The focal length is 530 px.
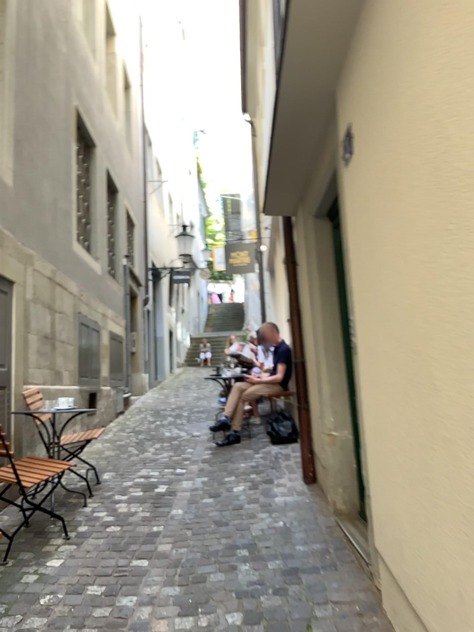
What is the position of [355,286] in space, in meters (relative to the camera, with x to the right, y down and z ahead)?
(0.55, -0.13, 2.47)

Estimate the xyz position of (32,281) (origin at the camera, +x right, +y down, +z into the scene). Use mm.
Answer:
(-1839, -292, 4754)

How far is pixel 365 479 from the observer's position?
254 cm

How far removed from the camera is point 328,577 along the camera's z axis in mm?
2666

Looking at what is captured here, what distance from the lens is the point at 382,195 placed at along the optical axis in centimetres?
194

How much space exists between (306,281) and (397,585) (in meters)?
2.36

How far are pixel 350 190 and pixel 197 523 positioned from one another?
2.38m

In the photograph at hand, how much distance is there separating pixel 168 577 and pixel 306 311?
6.75 feet

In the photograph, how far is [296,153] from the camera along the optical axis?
3.33m

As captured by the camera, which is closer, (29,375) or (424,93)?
(424,93)

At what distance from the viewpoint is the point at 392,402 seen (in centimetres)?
196

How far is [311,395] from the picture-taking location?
3.93m

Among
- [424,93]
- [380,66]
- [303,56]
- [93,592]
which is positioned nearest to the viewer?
[424,93]

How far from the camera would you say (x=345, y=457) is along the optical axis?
3441mm

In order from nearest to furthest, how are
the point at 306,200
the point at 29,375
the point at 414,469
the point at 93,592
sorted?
1. the point at 414,469
2. the point at 93,592
3. the point at 306,200
4. the point at 29,375

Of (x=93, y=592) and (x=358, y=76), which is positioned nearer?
(x=358, y=76)

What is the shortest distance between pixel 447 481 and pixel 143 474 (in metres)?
3.81

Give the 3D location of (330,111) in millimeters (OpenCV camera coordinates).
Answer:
(478, -1046, 2742)

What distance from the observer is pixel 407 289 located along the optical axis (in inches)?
67.6

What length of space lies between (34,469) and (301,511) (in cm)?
178

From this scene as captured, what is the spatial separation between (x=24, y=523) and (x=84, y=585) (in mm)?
1009

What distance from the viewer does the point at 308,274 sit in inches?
157

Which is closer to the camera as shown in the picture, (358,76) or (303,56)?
(358,76)
